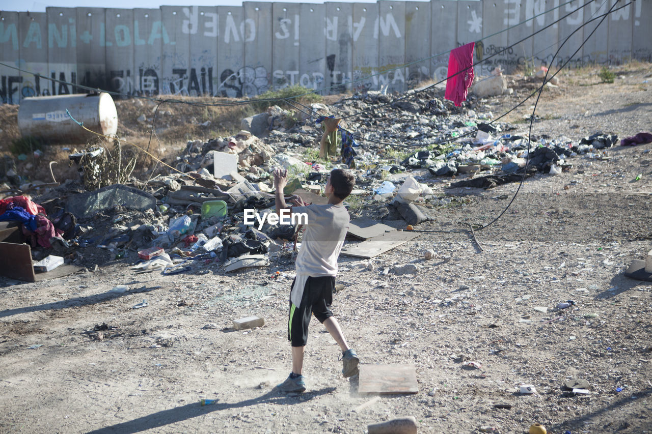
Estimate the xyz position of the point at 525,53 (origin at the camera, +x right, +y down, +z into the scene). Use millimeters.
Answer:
(7991, -6572, 19969)

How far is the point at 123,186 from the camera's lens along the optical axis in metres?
8.00

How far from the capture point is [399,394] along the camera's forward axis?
2914 mm

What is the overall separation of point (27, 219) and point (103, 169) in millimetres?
2218

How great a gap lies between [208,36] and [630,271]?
60.7ft

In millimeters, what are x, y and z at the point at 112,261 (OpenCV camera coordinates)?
(-2834, 588, 6609)

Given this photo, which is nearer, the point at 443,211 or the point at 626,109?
the point at 443,211

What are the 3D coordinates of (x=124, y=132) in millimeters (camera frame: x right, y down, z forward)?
(-6310, -2642, 15570)

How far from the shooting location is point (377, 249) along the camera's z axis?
233 inches

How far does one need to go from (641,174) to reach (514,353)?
6.13 meters

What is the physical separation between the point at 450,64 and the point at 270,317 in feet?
18.1

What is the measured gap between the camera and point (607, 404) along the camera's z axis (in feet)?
8.82

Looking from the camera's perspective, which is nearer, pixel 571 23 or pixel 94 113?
pixel 94 113

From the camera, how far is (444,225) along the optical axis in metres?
6.77

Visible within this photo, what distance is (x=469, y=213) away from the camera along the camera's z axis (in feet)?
23.4

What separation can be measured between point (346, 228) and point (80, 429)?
1.81m

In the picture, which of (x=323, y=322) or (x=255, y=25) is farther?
(x=255, y=25)

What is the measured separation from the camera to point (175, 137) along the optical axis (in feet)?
49.5

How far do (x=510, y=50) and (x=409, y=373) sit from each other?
19842 mm

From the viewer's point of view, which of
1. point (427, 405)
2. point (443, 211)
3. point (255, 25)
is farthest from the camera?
point (255, 25)

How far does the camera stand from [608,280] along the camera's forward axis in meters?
4.43

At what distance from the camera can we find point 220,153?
9.48 m

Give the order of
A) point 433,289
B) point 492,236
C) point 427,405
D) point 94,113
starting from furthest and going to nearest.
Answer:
point 94,113, point 492,236, point 433,289, point 427,405
